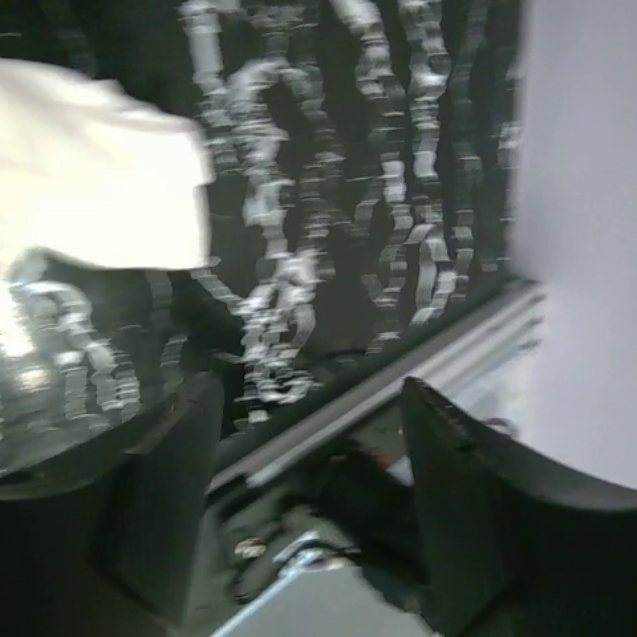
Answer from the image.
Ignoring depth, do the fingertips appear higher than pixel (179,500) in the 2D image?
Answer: Yes.
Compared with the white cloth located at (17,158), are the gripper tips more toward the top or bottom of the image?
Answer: Bottom.
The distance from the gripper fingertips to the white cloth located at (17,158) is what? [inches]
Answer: About 6.0 in.
